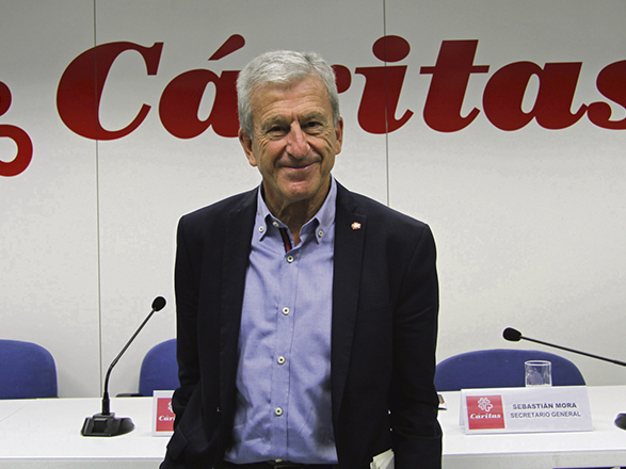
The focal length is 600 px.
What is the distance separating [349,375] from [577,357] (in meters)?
2.86

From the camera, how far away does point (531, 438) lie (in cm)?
201

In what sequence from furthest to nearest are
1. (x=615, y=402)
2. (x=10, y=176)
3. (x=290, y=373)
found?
(x=10, y=176) → (x=615, y=402) → (x=290, y=373)

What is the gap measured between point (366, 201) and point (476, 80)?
8.04ft

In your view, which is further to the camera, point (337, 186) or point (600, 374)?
point (600, 374)

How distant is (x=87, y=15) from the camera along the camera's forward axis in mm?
3465

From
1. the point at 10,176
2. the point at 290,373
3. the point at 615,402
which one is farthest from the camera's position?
the point at 10,176

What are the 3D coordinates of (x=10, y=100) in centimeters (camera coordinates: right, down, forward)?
(-180, -80, 345)

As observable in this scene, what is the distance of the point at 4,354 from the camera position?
3217 mm

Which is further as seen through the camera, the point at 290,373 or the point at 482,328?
the point at 482,328

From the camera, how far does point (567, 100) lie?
361 cm

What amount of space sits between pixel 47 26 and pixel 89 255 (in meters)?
1.39

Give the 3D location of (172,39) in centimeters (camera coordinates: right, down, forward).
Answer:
(-83, -115, 349)

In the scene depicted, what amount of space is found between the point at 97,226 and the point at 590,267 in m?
2.94

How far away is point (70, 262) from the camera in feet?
11.4

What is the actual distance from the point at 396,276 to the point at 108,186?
262 cm

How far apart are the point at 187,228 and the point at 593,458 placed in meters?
1.43

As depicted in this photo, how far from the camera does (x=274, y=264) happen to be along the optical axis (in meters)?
1.36

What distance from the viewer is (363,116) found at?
3.55 m

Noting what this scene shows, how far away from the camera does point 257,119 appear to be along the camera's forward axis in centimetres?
132

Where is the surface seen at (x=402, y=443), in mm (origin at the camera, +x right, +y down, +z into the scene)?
(196, 461, 1330)

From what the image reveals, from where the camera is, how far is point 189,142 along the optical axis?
138 inches
